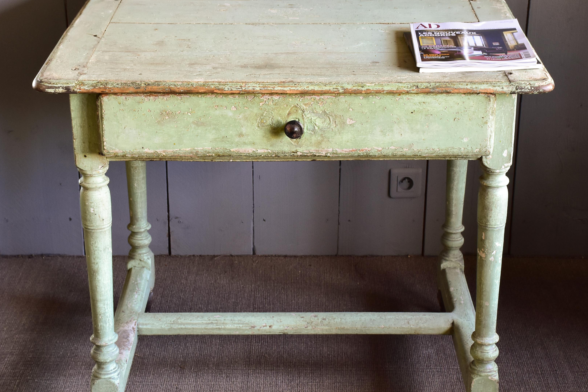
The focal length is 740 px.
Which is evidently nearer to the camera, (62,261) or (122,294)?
(122,294)

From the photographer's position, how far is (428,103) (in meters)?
1.28

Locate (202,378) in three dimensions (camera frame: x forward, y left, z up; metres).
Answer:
(1.75, 0.21, -0.43)

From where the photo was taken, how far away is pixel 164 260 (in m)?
2.22

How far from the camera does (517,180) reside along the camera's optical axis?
7.00 ft

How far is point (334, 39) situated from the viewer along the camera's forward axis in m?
1.41

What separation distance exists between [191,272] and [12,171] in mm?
590

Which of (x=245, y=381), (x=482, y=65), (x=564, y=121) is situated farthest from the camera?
(x=564, y=121)

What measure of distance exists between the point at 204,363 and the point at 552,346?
86 cm

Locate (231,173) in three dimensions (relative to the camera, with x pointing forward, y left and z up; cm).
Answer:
(214, 18, 7)

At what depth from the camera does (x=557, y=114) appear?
2059 millimetres

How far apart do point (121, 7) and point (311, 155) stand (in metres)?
0.56

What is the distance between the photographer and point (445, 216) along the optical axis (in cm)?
199

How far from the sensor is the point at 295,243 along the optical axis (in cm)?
223

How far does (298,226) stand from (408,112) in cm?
97

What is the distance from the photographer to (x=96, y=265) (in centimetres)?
145

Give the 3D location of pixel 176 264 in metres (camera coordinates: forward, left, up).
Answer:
(2.20, 0.35, -0.20)

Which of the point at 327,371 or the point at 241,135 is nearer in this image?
the point at 241,135

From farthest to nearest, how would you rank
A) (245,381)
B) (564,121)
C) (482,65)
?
1. (564,121)
2. (245,381)
3. (482,65)

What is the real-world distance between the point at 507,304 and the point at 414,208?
39cm

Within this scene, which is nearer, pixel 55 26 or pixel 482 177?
pixel 482 177

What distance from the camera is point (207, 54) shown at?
1.35 metres

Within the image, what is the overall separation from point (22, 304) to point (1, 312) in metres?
0.06
